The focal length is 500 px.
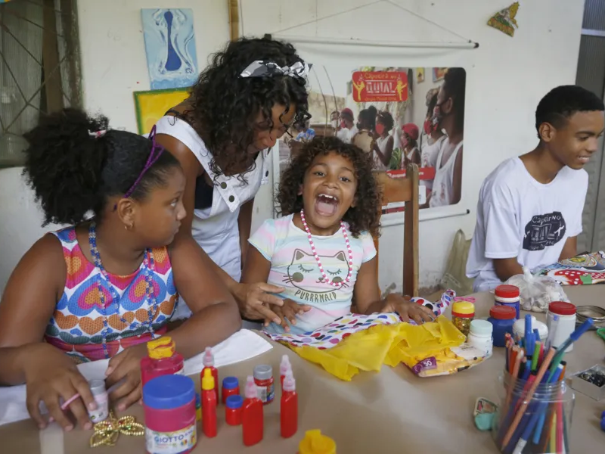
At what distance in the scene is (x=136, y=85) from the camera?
8.22 feet

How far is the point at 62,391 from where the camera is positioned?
2.98 ft

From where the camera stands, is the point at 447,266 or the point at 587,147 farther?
the point at 447,266

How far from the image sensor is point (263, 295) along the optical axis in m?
1.48

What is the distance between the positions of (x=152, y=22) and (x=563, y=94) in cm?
195

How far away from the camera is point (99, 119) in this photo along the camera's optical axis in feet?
4.17

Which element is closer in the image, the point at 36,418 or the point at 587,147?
the point at 36,418

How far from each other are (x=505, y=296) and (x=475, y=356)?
12.0 inches

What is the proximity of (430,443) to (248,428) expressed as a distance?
324 millimetres

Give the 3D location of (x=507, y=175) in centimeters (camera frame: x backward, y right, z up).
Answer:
(-208, 86, 21)

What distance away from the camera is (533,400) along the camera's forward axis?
0.81 meters

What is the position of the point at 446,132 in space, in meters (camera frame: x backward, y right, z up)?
(-3.49, 1.01, 0.67)

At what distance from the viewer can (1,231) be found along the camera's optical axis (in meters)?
2.37

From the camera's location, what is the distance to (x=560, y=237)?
215 cm

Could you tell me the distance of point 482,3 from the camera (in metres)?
3.44

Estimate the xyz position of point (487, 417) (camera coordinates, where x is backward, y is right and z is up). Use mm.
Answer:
(-932, 348, -358)

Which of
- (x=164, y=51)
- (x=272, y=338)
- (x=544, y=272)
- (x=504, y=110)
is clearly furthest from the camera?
(x=504, y=110)

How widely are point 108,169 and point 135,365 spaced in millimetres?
464

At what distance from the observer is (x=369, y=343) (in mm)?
1160

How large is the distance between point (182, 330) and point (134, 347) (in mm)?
146

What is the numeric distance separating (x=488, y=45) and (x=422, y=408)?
3.22m

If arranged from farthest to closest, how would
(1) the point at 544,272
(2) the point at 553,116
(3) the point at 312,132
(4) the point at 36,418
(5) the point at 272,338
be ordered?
1. (3) the point at 312,132
2. (2) the point at 553,116
3. (1) the point at 544,272
4. (5) the point at 272,338
5. (4) the point at 36,418

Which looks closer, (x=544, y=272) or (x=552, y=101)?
(x=544, y=272)
